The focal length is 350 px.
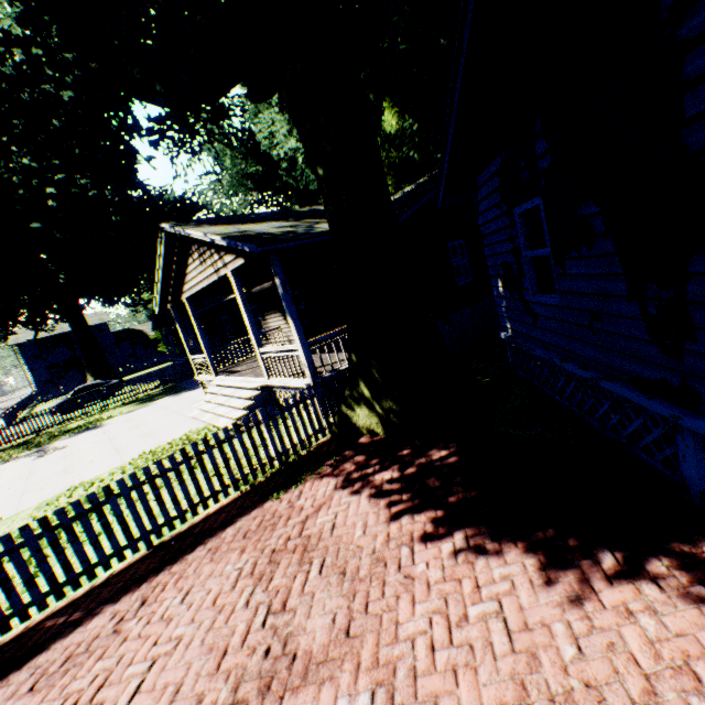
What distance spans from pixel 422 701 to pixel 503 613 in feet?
3.24

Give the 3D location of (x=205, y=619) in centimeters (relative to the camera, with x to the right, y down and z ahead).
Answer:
(-167, 303, 400)

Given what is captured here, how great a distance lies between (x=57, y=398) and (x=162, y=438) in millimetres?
42504

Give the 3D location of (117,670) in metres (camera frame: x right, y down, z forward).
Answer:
(-2.46, 3.33, 3.69)

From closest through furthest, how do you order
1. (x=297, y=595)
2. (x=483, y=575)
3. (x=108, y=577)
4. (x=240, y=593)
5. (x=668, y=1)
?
(x=668, y=1) < (x=483, y=575) < (x=297, y=595) < (x=240, y=593) < (x=108, y=577)

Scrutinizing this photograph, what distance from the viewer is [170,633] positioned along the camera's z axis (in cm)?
395

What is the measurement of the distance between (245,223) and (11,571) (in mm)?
9582

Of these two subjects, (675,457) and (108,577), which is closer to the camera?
(675,457)

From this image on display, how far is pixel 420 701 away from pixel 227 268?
33.1 ft

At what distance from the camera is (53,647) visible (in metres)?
4.26

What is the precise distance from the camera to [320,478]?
631 cm

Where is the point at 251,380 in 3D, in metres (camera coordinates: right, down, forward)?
(-3.31, 0.92, 11.59)

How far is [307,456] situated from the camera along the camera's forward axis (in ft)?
23.7

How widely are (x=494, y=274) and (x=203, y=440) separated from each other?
6885mm

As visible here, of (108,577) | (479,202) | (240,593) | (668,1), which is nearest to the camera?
(668,1)

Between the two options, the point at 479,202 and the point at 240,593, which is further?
the point at 479,202

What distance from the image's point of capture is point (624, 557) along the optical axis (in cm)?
329

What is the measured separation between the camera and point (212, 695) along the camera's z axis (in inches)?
124

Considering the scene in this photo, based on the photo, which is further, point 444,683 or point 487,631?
point 487,631

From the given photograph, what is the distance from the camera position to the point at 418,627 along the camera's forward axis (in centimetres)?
321

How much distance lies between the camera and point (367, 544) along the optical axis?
14.4ft

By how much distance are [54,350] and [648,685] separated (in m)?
61.7

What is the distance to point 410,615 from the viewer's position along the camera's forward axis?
3346mm
